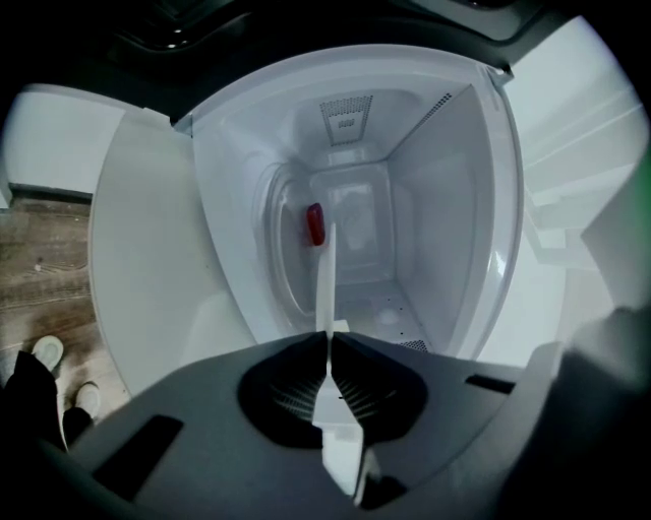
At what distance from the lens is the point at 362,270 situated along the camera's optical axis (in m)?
0.359

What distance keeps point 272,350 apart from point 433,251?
20.2 cm

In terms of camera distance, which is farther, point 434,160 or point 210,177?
point 434,160

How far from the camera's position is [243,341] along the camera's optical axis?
13.0cm

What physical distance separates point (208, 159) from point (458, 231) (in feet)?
0.704

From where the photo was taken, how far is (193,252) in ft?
0.319

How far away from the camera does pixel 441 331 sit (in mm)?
153

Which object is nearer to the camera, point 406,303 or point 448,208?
point 448,208

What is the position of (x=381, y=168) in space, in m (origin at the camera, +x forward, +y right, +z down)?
(0.274, 0.111, -0.184)

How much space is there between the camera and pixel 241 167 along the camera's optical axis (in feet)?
0.329

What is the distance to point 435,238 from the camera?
16.5 centimetres

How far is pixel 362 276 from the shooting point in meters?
0.364

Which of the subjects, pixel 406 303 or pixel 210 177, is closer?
pixel 210 177

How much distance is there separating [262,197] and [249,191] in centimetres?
1.6

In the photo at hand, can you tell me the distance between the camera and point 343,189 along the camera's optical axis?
0.987ft

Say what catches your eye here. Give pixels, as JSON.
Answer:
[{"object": "thin white plate", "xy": [326, 284]}]

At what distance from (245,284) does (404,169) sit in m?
0.267

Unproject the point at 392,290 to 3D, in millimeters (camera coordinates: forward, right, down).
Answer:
(307, 138, 67)
